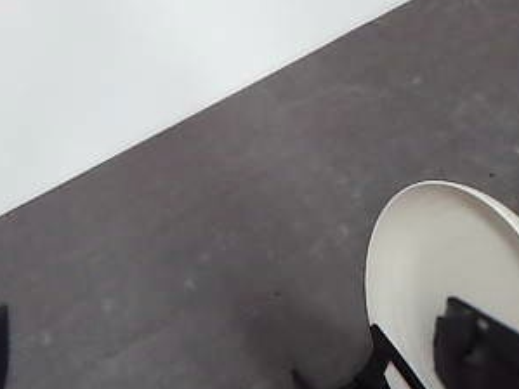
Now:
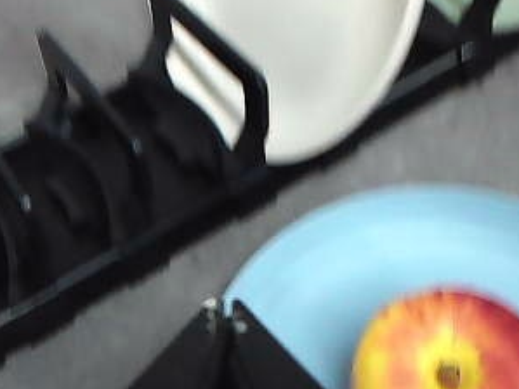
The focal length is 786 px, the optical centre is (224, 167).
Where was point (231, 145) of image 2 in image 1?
out of view
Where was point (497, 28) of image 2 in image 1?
out of view
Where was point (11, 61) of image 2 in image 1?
[262, 340]
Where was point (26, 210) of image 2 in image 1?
out of view
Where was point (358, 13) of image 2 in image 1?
out of view
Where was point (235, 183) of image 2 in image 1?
out of view
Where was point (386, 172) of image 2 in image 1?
out of view
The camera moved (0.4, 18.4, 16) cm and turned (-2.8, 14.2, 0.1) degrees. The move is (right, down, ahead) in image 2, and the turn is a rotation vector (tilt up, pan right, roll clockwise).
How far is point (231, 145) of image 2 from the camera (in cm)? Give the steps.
Same point in image 1: out of view, so can't triangulate
Estimated depth ≈ 41.1 cm
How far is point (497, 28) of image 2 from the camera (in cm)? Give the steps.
Same point in image 1: out of view, so can't triangulate
Estimated depth ≈ 44.1 cm
